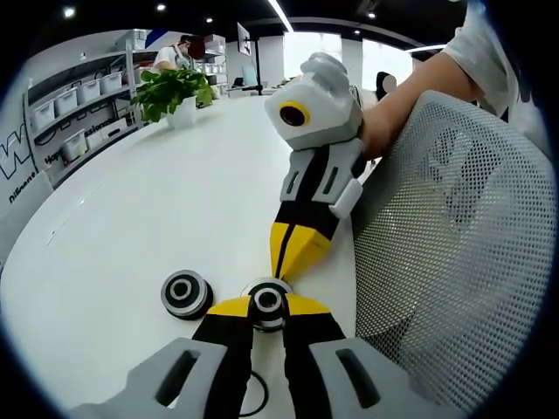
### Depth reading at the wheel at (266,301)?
Approximately 12.6 centimetres

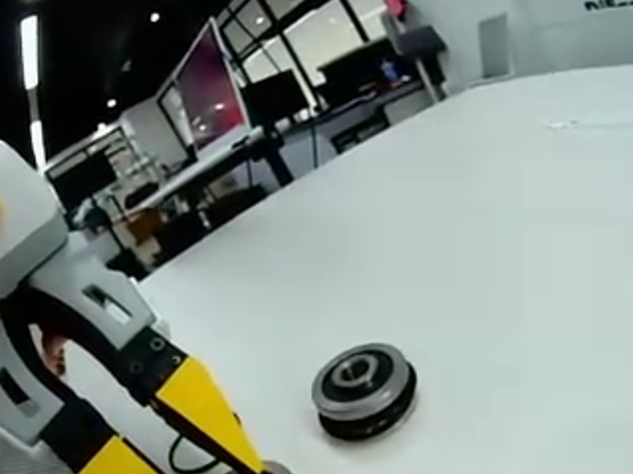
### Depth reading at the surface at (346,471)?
Approximately 14.0 centimetres

